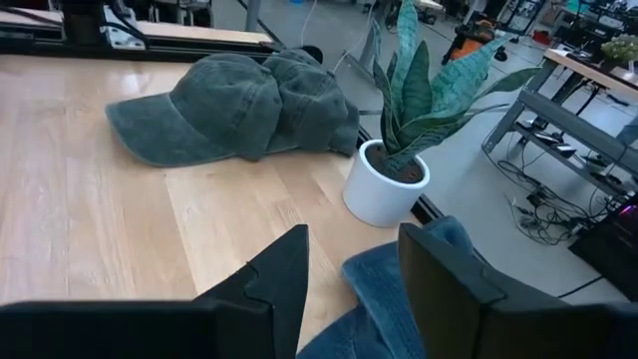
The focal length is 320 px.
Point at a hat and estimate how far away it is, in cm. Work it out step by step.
Pixel: (244, 109)
Edge pixels: (107, 116), (345, 100)
Size in the image = √((345 - 107)² + (116 - 100)²) = 239 px
Physical size ≈ 30.2 cm
Distance = focal length × physical size / size in the image = 320 × 30.2 / 239 = 40.4 cm
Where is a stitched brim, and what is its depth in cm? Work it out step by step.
Pixel: (158, 136)
Edge pixels: (144, 161), (182, 117)
Size in the image = √((182 - 144)² + (161 - 117)²) = 58 px
Physical size ≈ 7.2 cm
Distance = focal length × physical size / size in the image = 320 × 7.2 / 58 = 39.7 cm
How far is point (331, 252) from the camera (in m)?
0.36
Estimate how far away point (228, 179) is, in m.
0.40
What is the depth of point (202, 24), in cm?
209.8
